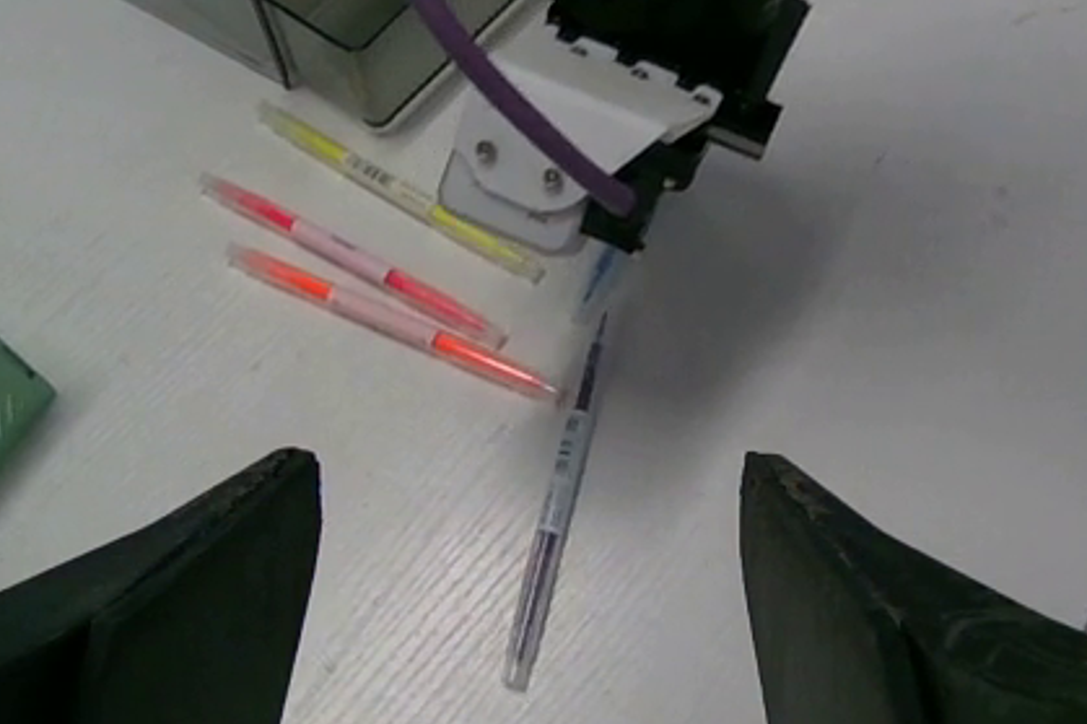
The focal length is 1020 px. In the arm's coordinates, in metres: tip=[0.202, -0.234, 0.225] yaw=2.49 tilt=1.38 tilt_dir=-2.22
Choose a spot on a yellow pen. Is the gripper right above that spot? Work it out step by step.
Yellow pen: pixel (406, 195)
Where the gripper would land: (551, 720)
Gap right in the picture ≈ -0.063 m
Gap up in the picture ≈ 0.208 m
Picture right, in the arm's axes = (cos(yaw), sin(yaw)) = (cos(2.49), sin(2.49)) = (-0.795, 0.606)
Picture up, in the arm's axes = (-sin(yaw), cos(yaw)) = (-0.606, -0.795)
Move = gap right × picture right + gap up × picture up = -0.063 × (-0.795, 0.606) + 0.208 × (-0.606, -0.795) = (-0.076, -0.204) m
Goal = tip + move = (0.202, -0.234) + (-0.076, -0.204) = (0.126, -0.438) m
Distance to move = √((-0.076)² + (-0.204)²) = 0.218 m
Lined up (within 0.02 m)? 0.218 ≥ 0.02, so no
